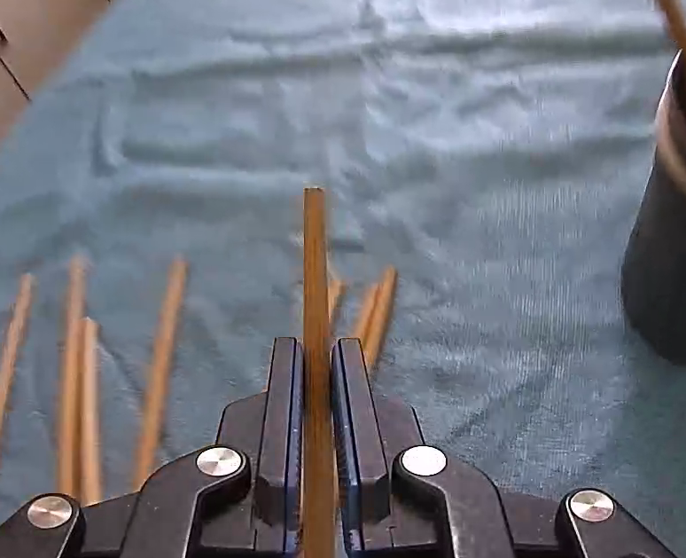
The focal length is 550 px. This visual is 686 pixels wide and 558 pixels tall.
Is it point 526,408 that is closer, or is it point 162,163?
point 526,408

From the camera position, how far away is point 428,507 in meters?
0.08

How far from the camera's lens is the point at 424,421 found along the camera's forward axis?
0.658ft

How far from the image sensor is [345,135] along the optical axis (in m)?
0.29

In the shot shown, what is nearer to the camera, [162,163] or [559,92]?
[559,92]

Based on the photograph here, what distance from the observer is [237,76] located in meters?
0.34

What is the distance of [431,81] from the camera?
297mm

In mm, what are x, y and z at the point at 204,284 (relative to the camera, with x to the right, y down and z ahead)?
(-66, 3, 255)

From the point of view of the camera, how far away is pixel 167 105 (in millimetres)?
340

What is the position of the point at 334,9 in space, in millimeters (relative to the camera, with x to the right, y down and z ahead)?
(-4, -195, 362)

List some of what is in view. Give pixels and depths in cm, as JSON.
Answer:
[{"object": "plain light-blue towel", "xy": [407, 97], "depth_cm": 29.5}]

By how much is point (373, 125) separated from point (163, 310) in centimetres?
14.7

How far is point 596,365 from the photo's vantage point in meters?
0.20

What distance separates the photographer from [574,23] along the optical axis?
11.74 inches

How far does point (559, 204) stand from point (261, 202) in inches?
5.82

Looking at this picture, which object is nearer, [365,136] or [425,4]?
[365,136]

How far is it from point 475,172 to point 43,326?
0.24 metres

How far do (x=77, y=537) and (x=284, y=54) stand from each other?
335 mm
